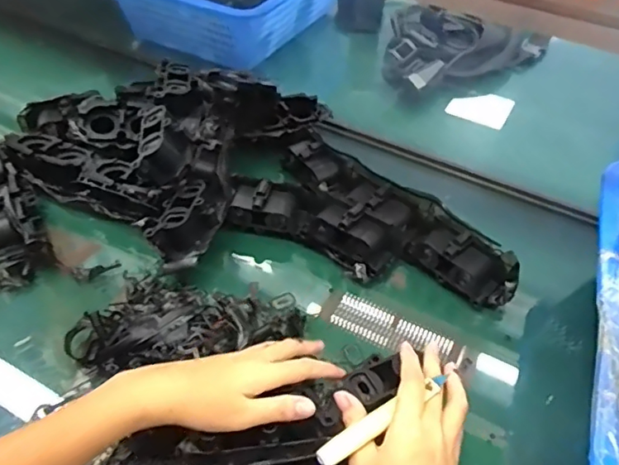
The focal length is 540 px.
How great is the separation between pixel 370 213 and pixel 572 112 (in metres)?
0.642

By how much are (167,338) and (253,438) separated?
13.2cm

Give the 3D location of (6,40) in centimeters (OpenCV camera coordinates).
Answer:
(-63.5, -40.3, 115.6)

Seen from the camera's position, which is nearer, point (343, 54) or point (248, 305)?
point (248, 305)

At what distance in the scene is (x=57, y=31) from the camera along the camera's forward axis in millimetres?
1062

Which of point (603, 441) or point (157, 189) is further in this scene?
point (157, 189)

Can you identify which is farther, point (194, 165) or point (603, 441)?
point (194, 165)

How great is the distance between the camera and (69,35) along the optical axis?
105.1cm

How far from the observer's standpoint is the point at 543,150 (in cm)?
104.7

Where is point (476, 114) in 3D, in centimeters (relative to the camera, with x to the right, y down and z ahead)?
(31.5, -22.2, 101.1)

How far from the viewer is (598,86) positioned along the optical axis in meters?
0.961

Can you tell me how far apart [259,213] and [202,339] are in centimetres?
16.7

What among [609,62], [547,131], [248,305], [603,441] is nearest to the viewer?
[603,441]

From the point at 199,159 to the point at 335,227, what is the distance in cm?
17.3

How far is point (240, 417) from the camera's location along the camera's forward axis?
1.238ft

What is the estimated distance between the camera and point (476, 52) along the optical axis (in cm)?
89.0

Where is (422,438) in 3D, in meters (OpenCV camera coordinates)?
(0.076, 0.138, 0.359)

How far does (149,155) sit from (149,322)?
0.581 ft

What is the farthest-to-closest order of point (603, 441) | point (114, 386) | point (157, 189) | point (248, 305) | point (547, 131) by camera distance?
point (547, 131) > point (157, 189) > point (248, 305) > point (114, 386) > point (603, 441)

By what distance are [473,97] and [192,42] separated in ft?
1.687

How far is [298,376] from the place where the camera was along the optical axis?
42.0 cm

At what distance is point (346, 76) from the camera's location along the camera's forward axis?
3.461 feet

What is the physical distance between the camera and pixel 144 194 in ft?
1.898
